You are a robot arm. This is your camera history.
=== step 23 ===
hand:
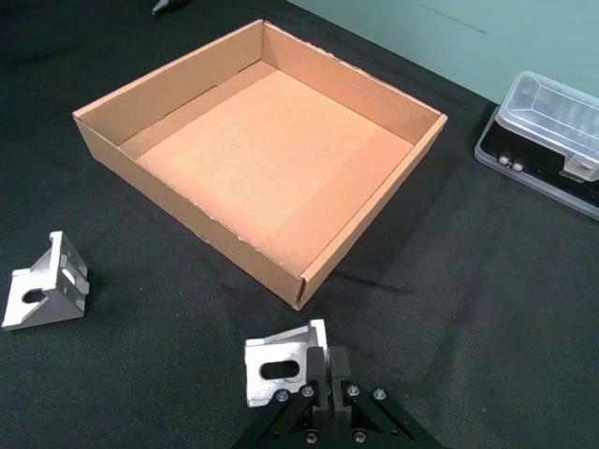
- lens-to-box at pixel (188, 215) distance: 237mm
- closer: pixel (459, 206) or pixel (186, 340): pixel (186, 340)
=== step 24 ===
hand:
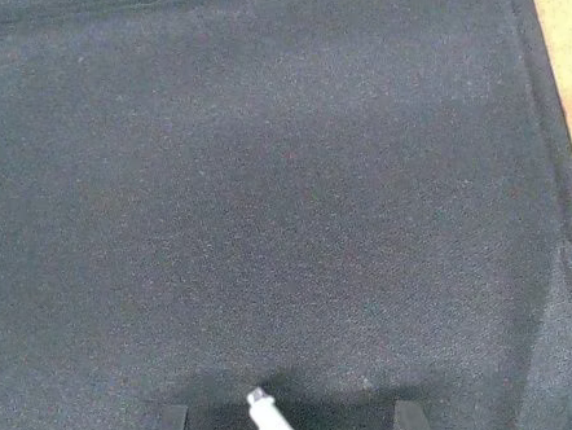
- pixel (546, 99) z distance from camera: 235mm
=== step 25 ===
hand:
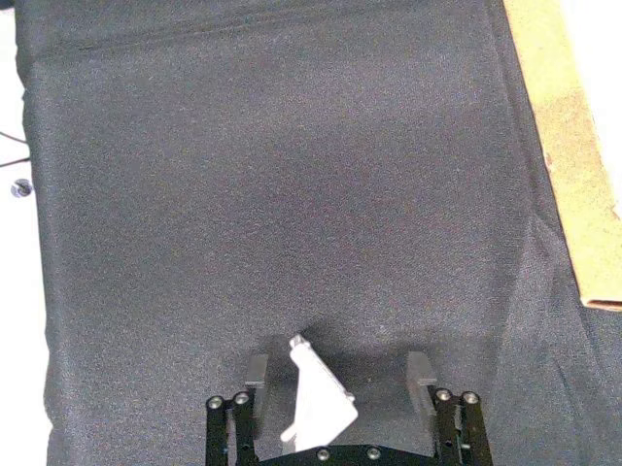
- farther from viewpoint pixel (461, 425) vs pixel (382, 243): pixel (382, 243)
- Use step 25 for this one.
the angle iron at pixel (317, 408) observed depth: 183mm
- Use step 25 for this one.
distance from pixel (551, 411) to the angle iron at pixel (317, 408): 122mm
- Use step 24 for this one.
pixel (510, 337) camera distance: 212mm
